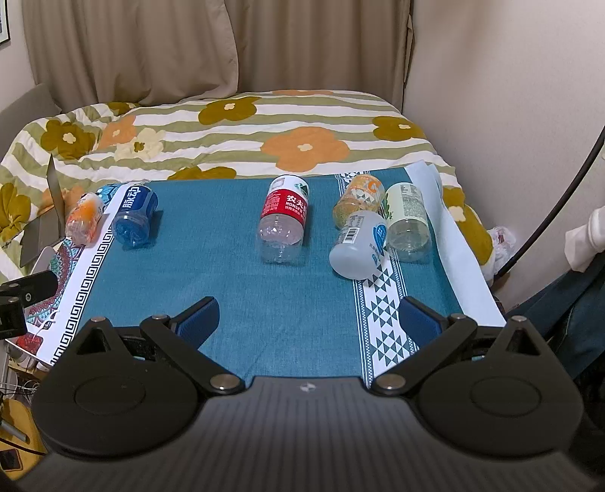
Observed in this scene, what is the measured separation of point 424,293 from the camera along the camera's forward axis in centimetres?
34.1

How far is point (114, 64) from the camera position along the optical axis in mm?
1082

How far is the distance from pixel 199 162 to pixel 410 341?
82.8cm

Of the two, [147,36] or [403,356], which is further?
[147,36]

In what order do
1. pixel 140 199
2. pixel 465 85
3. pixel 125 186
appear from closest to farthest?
pixel 140 199 → pixel 125 186 → pixel 465 85

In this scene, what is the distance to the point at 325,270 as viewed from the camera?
14.52 inches

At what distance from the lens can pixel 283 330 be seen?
0.310 meters

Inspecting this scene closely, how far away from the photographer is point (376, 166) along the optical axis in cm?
81.8

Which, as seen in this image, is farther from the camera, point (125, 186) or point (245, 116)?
point (245, 116)

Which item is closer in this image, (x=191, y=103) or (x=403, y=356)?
(x=403, y=356)

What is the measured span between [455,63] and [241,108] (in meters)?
0.902

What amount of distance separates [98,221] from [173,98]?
1200 millimetres

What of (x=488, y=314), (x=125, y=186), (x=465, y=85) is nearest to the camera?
(x=488, y=314)

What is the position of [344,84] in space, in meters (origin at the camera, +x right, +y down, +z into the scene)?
(0.209, -0.815, 1.394)

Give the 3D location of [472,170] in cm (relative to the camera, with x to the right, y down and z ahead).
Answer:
(61.4, -23.2, 90.2)

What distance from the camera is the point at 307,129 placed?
0.987 metres

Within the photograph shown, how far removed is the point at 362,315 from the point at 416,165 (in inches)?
13.56

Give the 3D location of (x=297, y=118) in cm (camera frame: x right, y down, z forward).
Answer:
(-3.5, -44.5, 104.4)

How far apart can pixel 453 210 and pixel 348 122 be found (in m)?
0.616

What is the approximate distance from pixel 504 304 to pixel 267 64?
4.962 ft

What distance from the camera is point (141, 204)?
37.9 centimetres

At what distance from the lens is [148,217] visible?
39.1 cm

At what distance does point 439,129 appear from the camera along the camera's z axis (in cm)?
107.7
